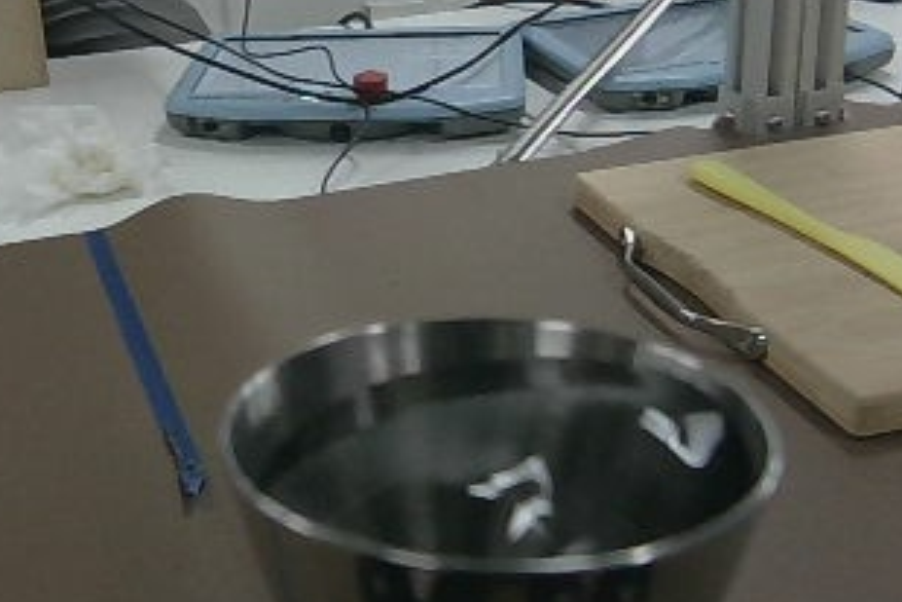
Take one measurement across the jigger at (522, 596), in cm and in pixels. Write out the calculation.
Actual span ≈ 5.6 cm
Edge pixels: (272, 596), (722, 596)
Span in pixels = 722 - 272 = 450 px
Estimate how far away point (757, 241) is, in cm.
60.7
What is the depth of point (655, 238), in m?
0.62
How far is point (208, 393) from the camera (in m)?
0.54
